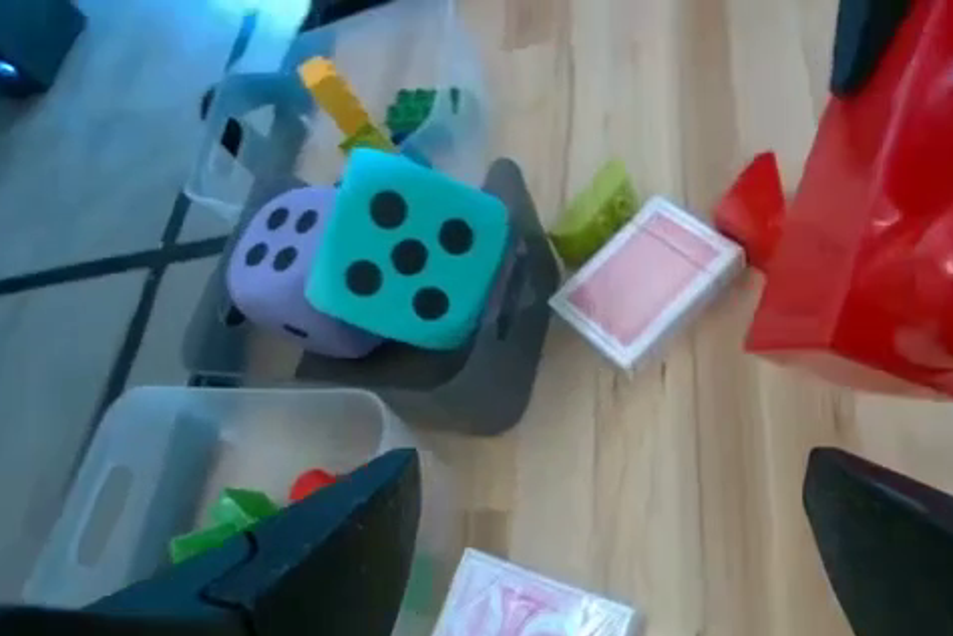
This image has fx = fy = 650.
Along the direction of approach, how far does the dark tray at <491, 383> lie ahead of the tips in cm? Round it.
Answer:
21 centimeters
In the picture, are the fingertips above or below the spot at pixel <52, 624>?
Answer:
above
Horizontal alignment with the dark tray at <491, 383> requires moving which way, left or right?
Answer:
left
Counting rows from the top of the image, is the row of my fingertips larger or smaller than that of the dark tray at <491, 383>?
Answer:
larger
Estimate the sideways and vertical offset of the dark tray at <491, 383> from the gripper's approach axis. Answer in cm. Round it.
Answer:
left by 5 centimeters, then down by 6 centimeters
